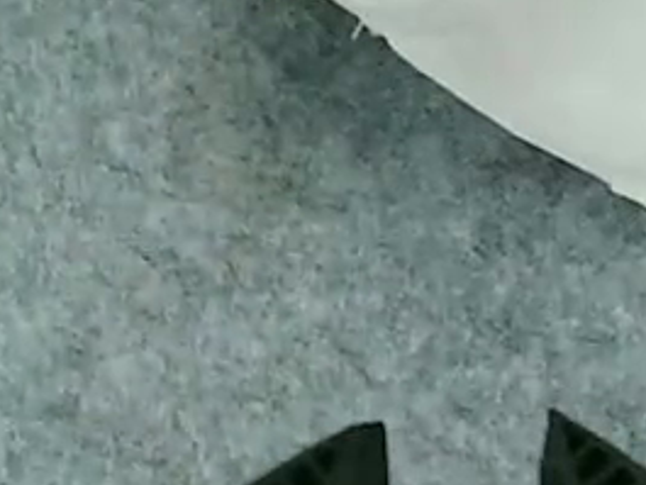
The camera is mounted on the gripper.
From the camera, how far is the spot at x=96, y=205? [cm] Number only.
17.9

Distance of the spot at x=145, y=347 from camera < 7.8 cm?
nope

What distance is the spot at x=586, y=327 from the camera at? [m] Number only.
0.155

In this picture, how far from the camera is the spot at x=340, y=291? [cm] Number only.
16.7

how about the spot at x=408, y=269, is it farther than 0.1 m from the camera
yep

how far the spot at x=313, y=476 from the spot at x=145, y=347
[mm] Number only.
67

